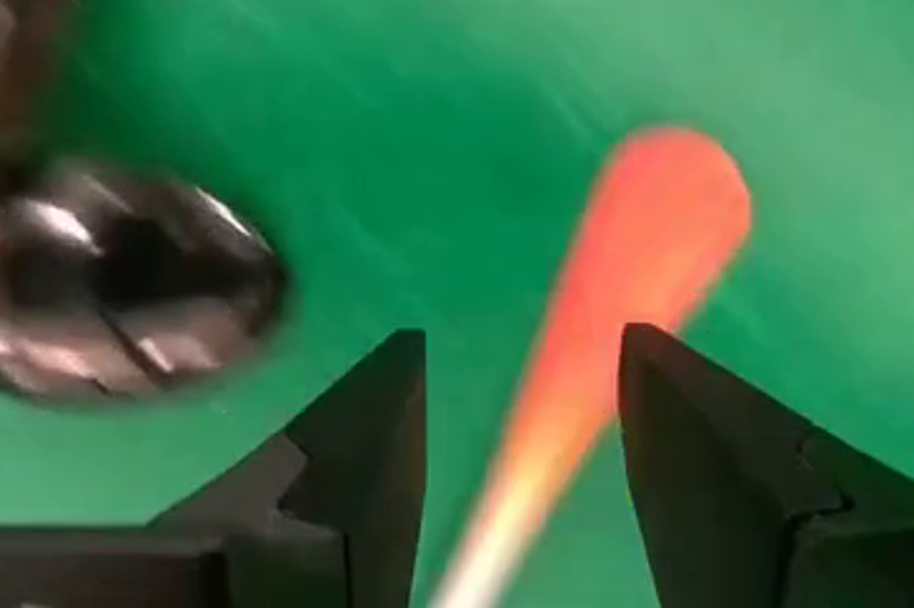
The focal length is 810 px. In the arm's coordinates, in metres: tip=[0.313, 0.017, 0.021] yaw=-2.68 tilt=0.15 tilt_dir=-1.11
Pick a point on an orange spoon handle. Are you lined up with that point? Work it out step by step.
Orange spoon handle: at (629, 261)
Going straight down, the gripper lands at: (499, 304)
Offset right in the image ≈ 0.021 m
Offset up in the image ≈ 0.007 m
Image right, in the arm's axes = (cos(yaw), sin(yaw)) = (cos(-2.68), sin(-2.68)) = (-0.895, -0.445)
Image up, in the arm's axes = (-sin(yaw), cos(yaw)) = (0.445, -0.895)
Move = offset right · image right + offset up · image up = 0.021 · (-0.895, -0.445) + 0.007 · (0.445, -0.895) = (-0.016, -0.016) m
Goal = tip + move = (0.313, 0.017) + (-0.016, -0.016) = (0.297, 0.001) m
Distance to move = √((-0.016)² + (-0.016)²) = 0.023 m
Lined up (within 0.02 m)? 0.023 ≥ 0.02, so no
